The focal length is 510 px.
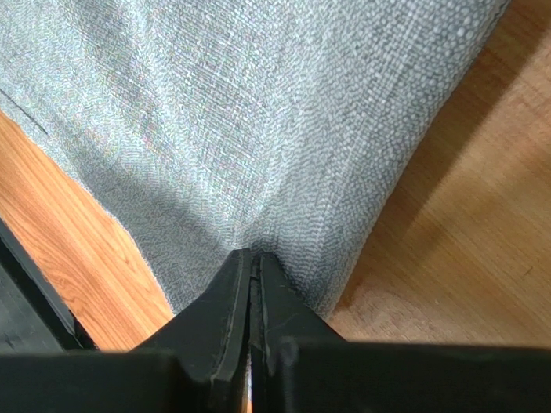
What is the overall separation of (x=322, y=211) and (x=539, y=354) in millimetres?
93

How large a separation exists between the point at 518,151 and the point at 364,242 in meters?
0.042

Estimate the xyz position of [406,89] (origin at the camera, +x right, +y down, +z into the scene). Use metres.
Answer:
(0.027, -0.024, 0.105)

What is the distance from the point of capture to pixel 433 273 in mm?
122

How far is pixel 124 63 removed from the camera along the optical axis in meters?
0.161

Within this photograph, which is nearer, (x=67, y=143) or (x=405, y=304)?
(x=405, y=304)

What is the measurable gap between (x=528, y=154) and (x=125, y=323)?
188mm

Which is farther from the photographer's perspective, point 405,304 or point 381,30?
point 405,304

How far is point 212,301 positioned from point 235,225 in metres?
0.052

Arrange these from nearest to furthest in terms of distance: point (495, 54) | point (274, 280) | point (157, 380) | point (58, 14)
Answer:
1. point (157, 380)
2. point (495, 54)
3. point (274, 280)
4. point (58, 14)

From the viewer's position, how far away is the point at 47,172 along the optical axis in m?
0.224

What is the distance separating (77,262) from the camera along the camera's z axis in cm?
23.9

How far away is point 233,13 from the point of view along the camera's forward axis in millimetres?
127

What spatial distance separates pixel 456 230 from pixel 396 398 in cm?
8.8

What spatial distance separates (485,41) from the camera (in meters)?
0.096

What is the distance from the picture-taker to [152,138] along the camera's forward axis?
0.167 metres

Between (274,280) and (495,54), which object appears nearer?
(495,54)

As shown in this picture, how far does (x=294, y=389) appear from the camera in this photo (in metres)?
0.033

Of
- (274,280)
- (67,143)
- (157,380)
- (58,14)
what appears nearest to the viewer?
(157,380)

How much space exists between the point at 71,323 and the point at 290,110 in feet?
0.735

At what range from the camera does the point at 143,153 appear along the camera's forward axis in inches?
6.82

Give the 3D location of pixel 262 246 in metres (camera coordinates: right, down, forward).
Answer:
(-0.004, 0.012, 0.147)

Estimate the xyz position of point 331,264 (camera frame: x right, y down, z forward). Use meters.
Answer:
(0.014, 0.015, 0.131)
